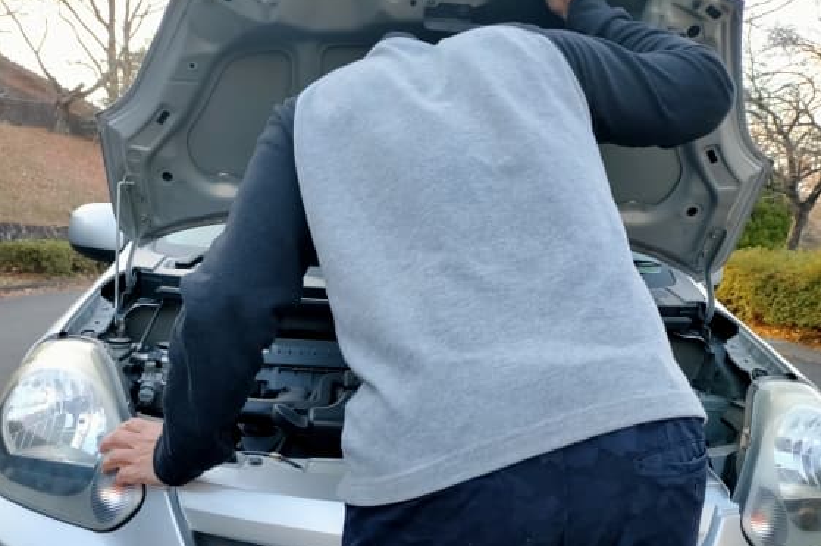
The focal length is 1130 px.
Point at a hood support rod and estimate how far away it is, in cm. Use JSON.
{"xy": [118, 259], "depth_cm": 234.9}
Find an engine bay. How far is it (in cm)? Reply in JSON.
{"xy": [326, 382], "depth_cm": 223.9}
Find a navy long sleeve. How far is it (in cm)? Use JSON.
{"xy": [234, 308], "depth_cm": 136.1}
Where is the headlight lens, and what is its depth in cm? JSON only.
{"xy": [60, 436], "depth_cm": 178.7}
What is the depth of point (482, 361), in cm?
125.9
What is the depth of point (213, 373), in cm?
139.6
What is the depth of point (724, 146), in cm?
218.2
